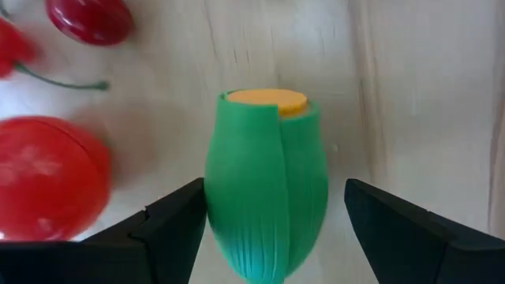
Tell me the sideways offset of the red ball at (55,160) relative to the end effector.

Just about 8.4 cm left.

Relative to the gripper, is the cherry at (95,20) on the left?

yes

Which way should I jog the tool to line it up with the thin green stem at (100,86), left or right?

Left, that's it.

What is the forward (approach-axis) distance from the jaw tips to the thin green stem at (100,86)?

Approx. 2.1 cm.

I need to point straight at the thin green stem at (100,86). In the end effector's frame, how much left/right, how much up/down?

Go 8.0 cm left and 4.1 cm up.

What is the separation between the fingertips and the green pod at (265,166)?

Around 3.1 cm, I'd say.

